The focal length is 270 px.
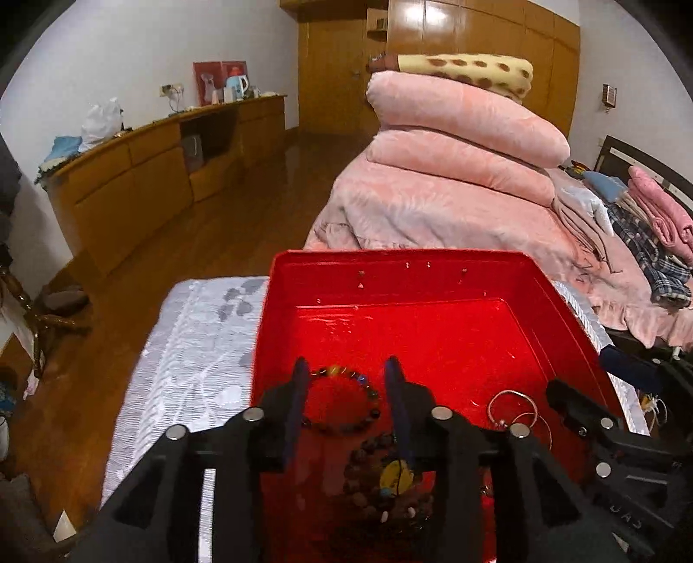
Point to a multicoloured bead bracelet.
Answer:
(342, 403)

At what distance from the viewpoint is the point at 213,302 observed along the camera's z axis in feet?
0.835

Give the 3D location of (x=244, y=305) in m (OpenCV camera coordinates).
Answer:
(-0.102, 0.010, 0.255)

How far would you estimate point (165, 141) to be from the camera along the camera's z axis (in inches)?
40.59

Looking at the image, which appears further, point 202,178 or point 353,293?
point 202,178

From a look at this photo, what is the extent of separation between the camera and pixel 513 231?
552 millimetres

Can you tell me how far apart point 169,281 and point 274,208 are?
2.452 feet

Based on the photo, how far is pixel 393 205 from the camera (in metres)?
0.593

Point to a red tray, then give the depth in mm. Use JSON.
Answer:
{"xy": [403, 269], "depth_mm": 233}

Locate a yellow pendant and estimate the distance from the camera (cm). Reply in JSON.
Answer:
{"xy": [390, 481], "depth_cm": 13.7}

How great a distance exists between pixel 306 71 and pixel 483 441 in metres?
4.026

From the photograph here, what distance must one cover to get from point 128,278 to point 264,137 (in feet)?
5.422

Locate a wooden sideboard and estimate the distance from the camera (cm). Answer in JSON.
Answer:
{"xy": [152, 169], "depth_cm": 102.5}

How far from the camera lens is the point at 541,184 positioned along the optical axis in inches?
24.43

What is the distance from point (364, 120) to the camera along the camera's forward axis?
9.588ft

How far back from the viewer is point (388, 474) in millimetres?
140

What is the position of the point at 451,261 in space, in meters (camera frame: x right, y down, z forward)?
(0.097, -0.031, 0.232)

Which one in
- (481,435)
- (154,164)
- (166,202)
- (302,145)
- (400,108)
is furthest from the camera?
(302,145)

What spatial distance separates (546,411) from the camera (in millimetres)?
172

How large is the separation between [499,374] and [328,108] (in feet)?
12.412

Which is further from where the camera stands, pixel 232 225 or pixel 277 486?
pixel 232 225
